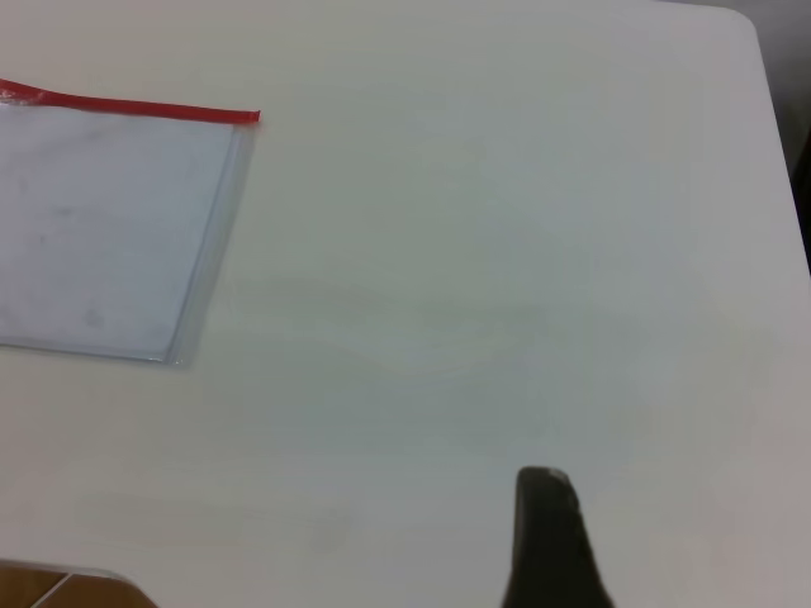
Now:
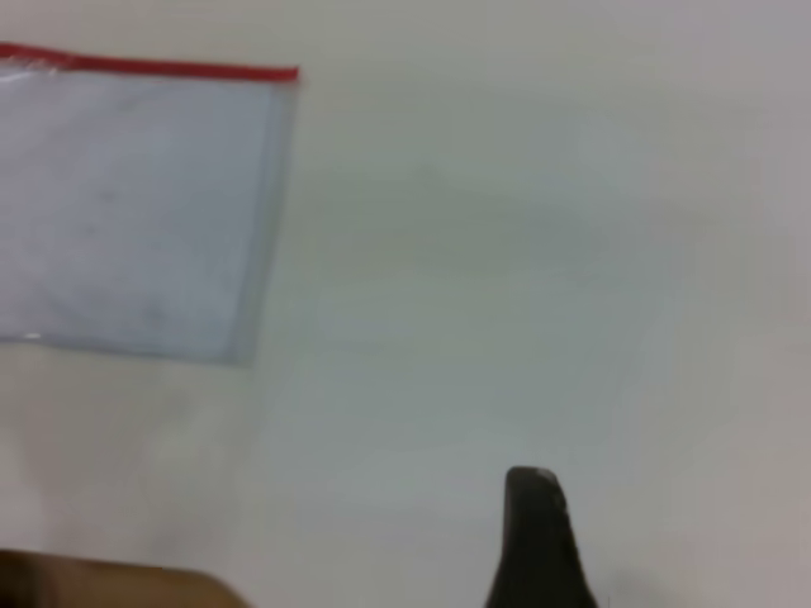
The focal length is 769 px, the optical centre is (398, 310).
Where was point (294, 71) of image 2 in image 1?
[255, 115]
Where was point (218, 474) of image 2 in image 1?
[144, 469]
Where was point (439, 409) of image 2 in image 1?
[378, 411]
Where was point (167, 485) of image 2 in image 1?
[89, 479]
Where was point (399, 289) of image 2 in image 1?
[344, 301]
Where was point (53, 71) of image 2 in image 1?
[23, 105]
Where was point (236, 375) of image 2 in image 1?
[173, 374]
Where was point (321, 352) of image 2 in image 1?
[262, 355]
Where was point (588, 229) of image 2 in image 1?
[524, 256]
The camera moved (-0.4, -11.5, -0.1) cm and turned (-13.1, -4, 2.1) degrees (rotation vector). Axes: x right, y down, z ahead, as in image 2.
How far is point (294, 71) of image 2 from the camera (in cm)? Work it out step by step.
Same point in image 1: (255, 115)
Lens distortion: small
Corrected for the turn = (255, 115) rotated by (13.1, 4, -2.1) degrees = (289, -79)
Shift in y = -79 - 71 = -150 px
Pixels from centre = -79 - 310 = -389 px
Depth = (focal length * move down - pixels from centre * move ahead) / shift = (769 * (-11.5) - (-389) * (-0.1)) / (-150) = (-8843.5 - 38.9) / (-150) = -8882.4 / (-150) = 59.2 cm
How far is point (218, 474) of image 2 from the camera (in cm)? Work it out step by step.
Same point in image 1: (144, 469)
Lens distortion: small
Corrected for the turn = (144, 469) rotated by (13.1, 4, -2.1) degrees = (210, 297)
Shift in y = 297 - 474 = -177 px
Pixels from centre = 297 - 310 = -13 px
Depth = (focal length * move down - pixels from centre * move ahead) / shift = (769 * (-11.5) - (-13) * (-0.1)) / (-177) = (-8843.5 - 1.3) / (-177) = -8844.8 / (-177) = 50.0 cm
